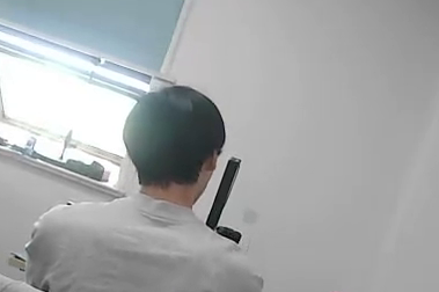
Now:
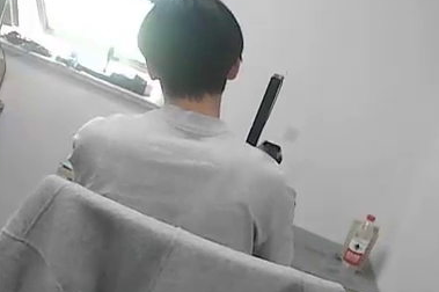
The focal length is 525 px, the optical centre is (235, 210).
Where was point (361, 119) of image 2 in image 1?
[319, 199]
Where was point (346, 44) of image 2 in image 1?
[300, 128]
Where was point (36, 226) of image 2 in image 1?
out of view
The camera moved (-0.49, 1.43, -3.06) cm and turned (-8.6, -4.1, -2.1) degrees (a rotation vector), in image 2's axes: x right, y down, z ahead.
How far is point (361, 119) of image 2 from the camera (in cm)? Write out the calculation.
Same point in image 1: (319, 199)
Lens distortion: small
With the camera's turn undone = (319, 199) rotated by (8.6, 4.1, 2.1) degrees = (361, 122)
Disparity in y = 122 - 119 = 3 px, too small to triangulate
Estimated depth: about 203.1 cm
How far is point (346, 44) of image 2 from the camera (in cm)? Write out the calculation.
Same point in image 1: (300, 128)
Lens distortion: small
With the camera's turn undone = (300, 128) rotated by (8.6, 4.1, 2.1) degrees = (346, 46)
Disparity in y = 46 - 44 = 2 px, too small to triangulate
Estimated depth: about 200.4 cm
